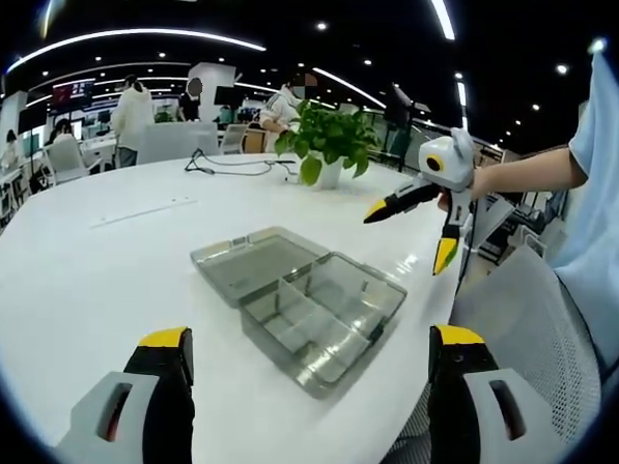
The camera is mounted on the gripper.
Measured from the camera, the spot at pixel (205, 100) is 392.2 cm away.
Seen from the camera, the spot at pixel (441, 281) lies at a depth of 35.6 cm.
The real-world distance between the spot at pixel (441, 281) and the spot at pixel (305, 398) is approximately 33.0 cm.
From the camera, the spot at pixel (320, 121) is more distant than the spot at pixel (460, 245) by 11.3 cm.
Seen from the camera, the spot at pixel (265, 245) lies at a depth of 32.3 cm.
